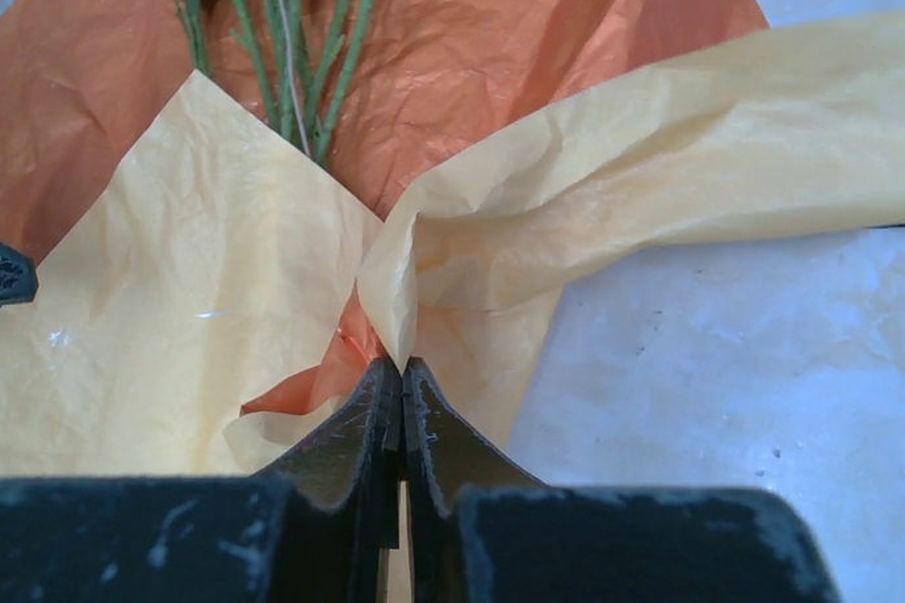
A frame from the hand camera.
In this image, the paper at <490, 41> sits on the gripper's right.
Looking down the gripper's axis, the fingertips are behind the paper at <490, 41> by 16.6 centimetres.
